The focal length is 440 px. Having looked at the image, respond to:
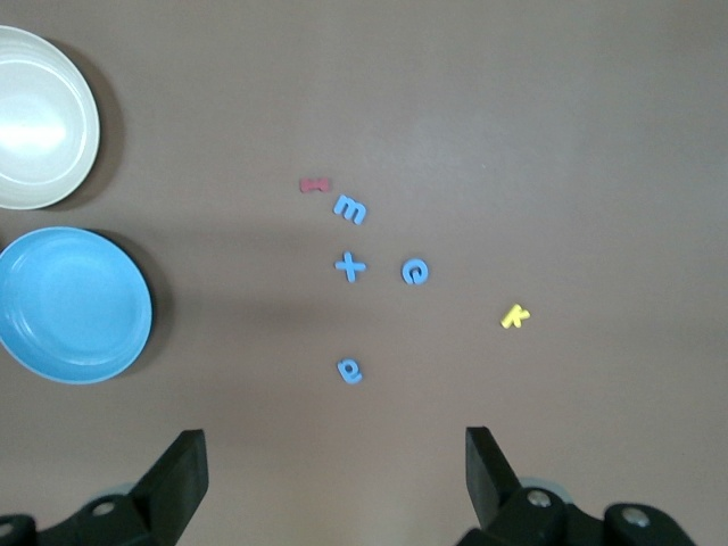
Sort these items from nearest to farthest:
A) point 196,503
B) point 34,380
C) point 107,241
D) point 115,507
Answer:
1. point 115,507
2. point 196,503
3. point 107,241
4. point 34,380

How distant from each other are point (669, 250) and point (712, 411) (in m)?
0.237

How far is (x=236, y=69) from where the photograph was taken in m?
0.512

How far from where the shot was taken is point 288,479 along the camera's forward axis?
608 mm

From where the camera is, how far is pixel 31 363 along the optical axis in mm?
548

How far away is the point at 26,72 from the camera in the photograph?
50.4cm

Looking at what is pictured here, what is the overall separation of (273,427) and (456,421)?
248mm

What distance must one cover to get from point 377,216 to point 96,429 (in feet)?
1.558

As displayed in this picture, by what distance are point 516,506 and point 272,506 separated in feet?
1.984

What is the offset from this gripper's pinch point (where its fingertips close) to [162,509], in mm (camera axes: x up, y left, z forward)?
(-3, 44, -47)

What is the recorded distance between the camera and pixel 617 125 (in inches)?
20.78

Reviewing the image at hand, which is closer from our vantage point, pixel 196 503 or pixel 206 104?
pixel 196 503

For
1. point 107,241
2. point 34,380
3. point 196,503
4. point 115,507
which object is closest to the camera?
point 115,507

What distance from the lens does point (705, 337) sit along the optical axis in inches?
22.71

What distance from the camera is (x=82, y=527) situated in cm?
9.7

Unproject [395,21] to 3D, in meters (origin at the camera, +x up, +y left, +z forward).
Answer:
(0.293, -0.033, 0.505)

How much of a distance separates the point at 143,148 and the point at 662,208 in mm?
643

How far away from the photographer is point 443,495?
2.017ft

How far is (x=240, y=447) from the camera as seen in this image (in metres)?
0.598

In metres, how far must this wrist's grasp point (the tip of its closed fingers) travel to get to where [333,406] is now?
0.442

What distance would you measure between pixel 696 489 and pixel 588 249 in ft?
1.276

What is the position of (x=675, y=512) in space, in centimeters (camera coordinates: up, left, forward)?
(-34.0, -44.1, 62.4)

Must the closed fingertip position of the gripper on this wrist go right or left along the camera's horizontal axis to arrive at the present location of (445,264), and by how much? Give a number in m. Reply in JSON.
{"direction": "right", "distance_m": 0.110}

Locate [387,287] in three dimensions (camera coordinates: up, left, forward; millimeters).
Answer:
(-16, -26, 561)

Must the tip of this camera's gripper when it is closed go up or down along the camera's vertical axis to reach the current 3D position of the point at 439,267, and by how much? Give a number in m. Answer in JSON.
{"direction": "up", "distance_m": 0.069}

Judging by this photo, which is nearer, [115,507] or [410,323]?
[115,507]

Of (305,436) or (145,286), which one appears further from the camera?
(305,436)
